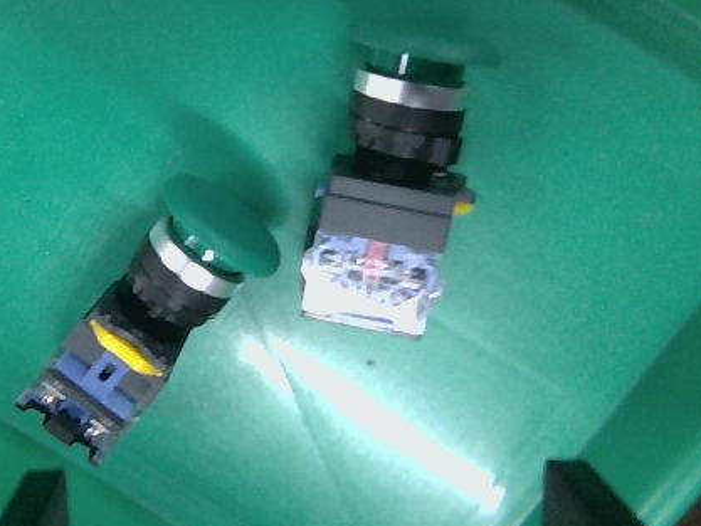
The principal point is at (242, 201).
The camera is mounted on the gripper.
Query: What translation, in metres, carries the fingertip point onto the green button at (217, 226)? Express it along the camera axes: x right, y down, z forward.
Result: (-0.018, -0.051, 0.044)
